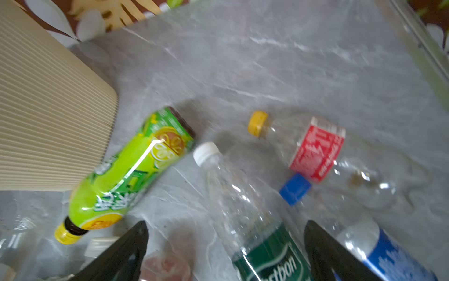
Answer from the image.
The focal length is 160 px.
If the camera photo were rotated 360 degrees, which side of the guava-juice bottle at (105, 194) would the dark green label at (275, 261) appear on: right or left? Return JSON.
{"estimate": "right"}
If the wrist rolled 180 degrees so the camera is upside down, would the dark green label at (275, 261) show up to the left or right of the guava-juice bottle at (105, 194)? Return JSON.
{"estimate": "left"}
